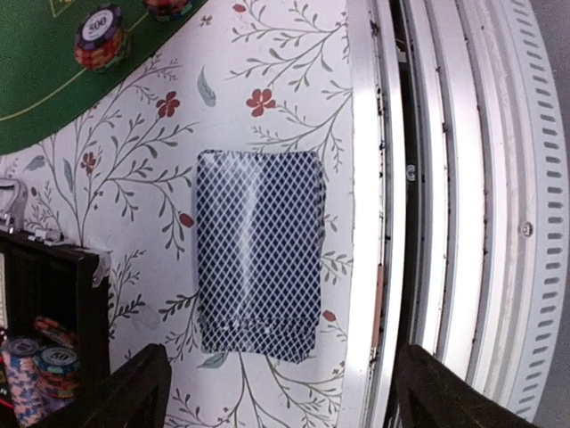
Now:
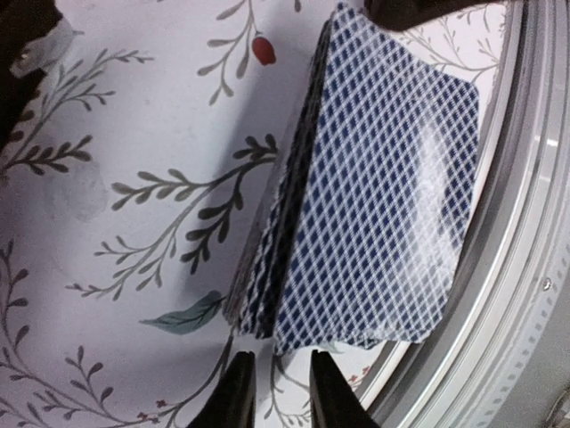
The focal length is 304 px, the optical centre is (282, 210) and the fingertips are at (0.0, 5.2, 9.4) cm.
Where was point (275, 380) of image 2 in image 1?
[280, 383]
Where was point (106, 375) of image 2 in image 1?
[193, 400]
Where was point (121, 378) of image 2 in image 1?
[201, 399]
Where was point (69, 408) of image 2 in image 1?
[183, 426]
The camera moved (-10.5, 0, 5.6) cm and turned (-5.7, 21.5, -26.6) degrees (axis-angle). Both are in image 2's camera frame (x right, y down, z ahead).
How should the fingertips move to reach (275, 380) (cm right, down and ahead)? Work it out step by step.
Match in image 1: (280, 383)
Lens distortion: large, but it has little effect on this depth
Corrected for the turn = (280, 383) rotated by (5.7, -21.5, 26.6) degrees = (88, 317)
Shift in x = 88 − 275 = -187 px
Pixels from centre = 88 − 282 = -194 px
Depth = (focal length × move right − pixels from centre × move ahead) / shift = (304 × (-10.5) − (-194) × 5.6) / (-187) = (-3192 − (-1086.4)) / (-187) = -2105.6 / (-187) = 11.3 cm
Right of the camera ≈ -0.3 cm
Down from the camera ≈ 7.1 cm
Offset = (right, down, depth) − fingertips = (-0.3, 7.1, 11.3) − (0.0, 5.2, 9.4) = (-0.3, 1.9, 1.9) cm
Between the fingers? no
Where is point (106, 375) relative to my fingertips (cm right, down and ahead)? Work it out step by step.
Match in image 1: (193, 400)
Lens distortion: too large to triangulate
Estimated depth ≈ 8.6 cm
Right of the camera ≈ -6.4 cm
Down from the camera ≈ 6.0 cm
Offset = (right, down, depth) − fingertips = (-6.4, 6.0, 8.6) − (0.0, 5.2, 9.4) = (-6.4, 0.8, -0.8) cm
Between the fingers? no
